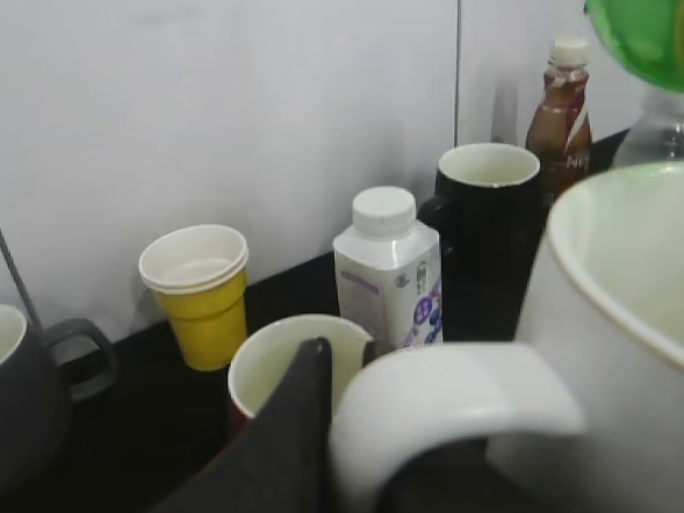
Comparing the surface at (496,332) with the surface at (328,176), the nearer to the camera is the surface at (496,332).
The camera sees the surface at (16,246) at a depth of 36.0 cm.
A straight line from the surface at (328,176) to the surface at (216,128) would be 10.8 cm long.
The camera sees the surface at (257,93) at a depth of 40.4 cm.
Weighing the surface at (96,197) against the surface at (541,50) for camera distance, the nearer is the surface at (96,197).
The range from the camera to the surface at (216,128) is 39.9 cm.
